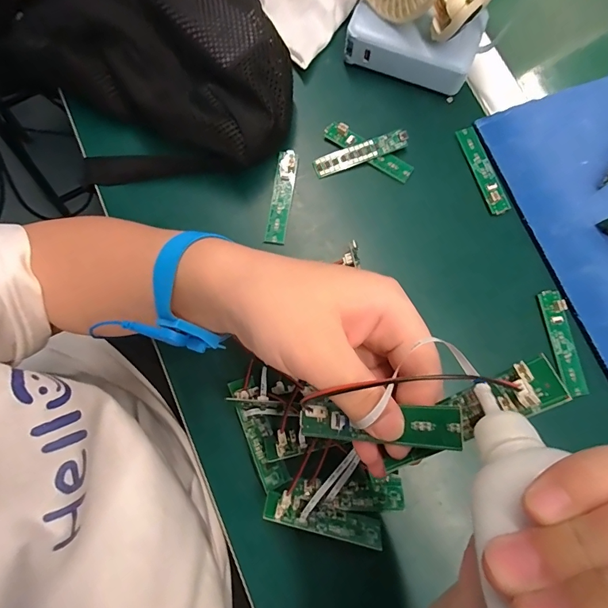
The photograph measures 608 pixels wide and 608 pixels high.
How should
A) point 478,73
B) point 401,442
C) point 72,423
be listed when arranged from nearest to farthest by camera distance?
point 401,442 → point 72,423 → point 478,73

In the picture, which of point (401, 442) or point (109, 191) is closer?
point (401, 442)

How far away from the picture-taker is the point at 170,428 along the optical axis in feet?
1.334

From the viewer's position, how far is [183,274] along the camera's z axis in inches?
7.83

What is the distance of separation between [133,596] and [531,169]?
421mm

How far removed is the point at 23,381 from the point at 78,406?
0.033 m

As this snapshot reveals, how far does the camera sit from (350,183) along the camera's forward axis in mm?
340

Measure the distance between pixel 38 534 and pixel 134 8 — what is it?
36.6cm

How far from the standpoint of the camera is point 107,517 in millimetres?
218

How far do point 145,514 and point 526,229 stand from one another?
14.13 inches

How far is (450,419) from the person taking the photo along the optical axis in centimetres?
15.9

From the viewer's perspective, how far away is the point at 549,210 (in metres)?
0.326

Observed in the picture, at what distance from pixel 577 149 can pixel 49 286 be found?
43.8cm

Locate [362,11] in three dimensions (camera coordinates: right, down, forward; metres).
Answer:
(0.050, -0.250, 0.327)

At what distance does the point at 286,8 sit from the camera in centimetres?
35.0

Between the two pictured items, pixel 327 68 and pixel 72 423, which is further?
pixel 327 68

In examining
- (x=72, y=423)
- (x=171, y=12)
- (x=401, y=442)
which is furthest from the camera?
(x=171, y=12)

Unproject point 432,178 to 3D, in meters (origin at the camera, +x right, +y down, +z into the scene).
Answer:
(0.114, -0.112, 0.339)

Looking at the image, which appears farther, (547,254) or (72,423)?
(547,254)

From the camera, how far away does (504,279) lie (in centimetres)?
32.2

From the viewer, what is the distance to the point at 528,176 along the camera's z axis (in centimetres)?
33.2

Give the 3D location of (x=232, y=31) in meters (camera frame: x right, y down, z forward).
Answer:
(-0.056, -0.215, 0.302)

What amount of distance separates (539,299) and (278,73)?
0.283 metres
